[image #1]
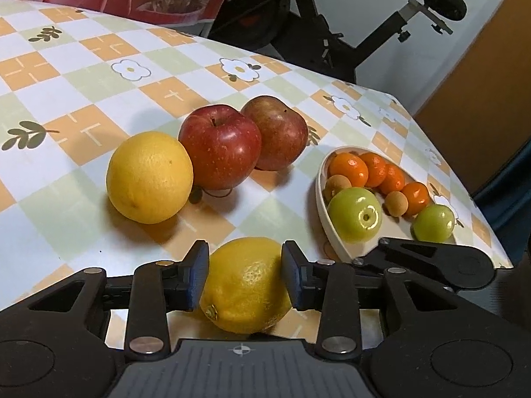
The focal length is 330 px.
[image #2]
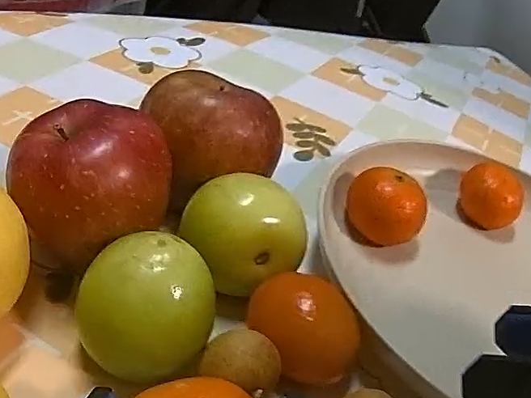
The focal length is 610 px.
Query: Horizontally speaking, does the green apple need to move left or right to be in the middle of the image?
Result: right
